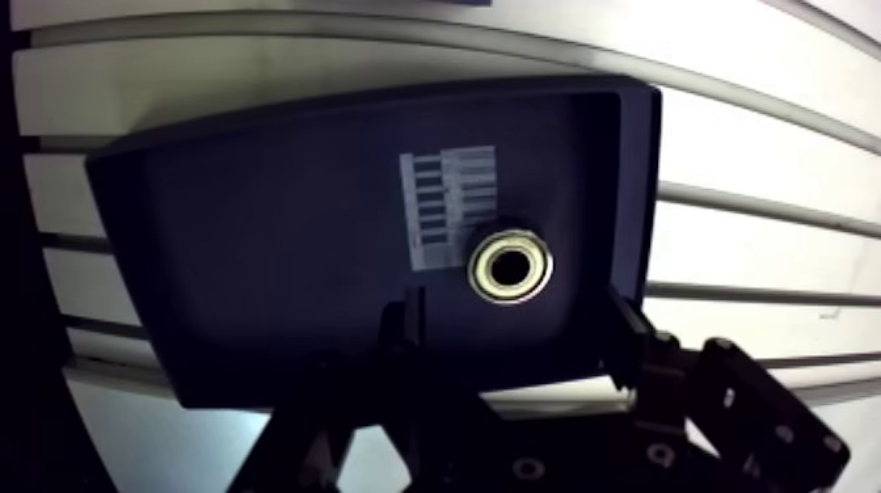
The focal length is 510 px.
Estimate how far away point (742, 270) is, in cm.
22.3
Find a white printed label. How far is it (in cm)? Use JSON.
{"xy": [447, 203], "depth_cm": 19.5}
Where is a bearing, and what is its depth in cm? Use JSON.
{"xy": [509, 266], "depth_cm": 20.2}
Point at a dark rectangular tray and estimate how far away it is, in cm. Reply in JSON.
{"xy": [262, 236], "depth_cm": 20.1}
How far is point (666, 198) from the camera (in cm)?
20.7
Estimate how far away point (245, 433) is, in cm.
24.8
